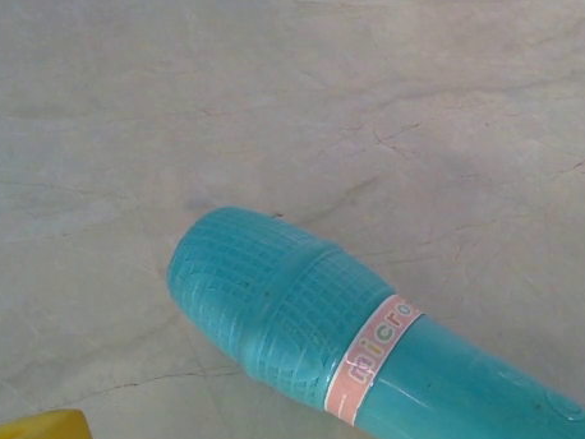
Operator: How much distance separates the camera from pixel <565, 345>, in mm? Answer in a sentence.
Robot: Seen from the camera, pixel <565, 345> lies at a depth of 150 millimetres.
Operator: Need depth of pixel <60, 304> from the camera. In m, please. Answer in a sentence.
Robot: The camera is separated from pixel <60, 304> by 0.190 metres.
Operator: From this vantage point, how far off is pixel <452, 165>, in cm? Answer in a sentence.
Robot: The range from the camera to pixel <452, 165> is 20.7 centimetres.
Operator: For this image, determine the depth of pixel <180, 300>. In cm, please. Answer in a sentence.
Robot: The camera sees pixel <180, 300> at a depth of 14.4 centimetres.
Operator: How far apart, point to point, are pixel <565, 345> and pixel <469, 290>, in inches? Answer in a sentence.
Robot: Pixel <469, 290> lies at a distance from pixel <565, 345> of about 1.4 inches.
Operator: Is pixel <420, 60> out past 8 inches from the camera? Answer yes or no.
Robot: yes
